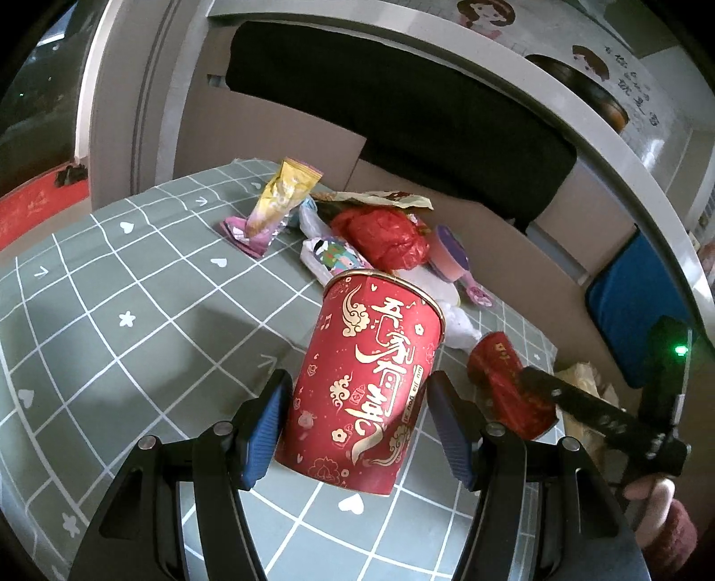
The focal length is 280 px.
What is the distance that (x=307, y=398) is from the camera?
0.309 feet

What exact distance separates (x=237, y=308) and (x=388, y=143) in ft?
1.069

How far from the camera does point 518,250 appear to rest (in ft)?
1.228

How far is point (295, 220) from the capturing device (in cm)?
30.1

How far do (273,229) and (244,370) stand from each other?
0.135 meters

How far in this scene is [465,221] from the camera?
387mm

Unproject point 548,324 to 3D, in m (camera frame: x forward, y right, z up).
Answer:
(0.406, 0.340, -0.039)

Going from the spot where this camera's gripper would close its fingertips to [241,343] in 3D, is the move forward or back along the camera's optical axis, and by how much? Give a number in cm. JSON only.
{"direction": "forward", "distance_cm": 4.1}

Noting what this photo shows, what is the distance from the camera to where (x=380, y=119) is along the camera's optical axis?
344mm

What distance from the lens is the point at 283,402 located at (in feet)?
0.325

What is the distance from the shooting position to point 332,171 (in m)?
0.426

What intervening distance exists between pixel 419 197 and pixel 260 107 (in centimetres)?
37.0

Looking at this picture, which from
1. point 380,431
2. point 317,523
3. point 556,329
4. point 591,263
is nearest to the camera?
point 380,431

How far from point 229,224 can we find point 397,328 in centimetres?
20.7

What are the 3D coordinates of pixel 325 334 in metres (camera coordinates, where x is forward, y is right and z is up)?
(0.105, -0.013, -0.012)

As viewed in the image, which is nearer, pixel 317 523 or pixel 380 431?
pixel 380 431

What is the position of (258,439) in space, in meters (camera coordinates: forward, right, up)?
(0.073, -0.030, -0.042)

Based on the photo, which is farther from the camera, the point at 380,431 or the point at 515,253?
the point at 515,253

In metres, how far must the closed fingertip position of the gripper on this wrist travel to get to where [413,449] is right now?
0.086

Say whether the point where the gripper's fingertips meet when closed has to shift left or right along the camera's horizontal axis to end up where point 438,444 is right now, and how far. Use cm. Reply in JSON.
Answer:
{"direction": "right", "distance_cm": 6.0}

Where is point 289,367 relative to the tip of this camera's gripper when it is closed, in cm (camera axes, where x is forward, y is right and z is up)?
(4.6, -4.5, -0.8)

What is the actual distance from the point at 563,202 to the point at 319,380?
1.384 ft

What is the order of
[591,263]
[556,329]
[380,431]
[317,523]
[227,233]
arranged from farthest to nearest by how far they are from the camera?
[556,329], [591,263], [227,233], [317,523], [380,431]

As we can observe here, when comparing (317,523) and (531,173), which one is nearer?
(317,523)

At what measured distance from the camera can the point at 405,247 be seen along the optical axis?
0.261 meters

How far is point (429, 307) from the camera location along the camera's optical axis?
11.1 cm

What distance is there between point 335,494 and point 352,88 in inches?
18.74
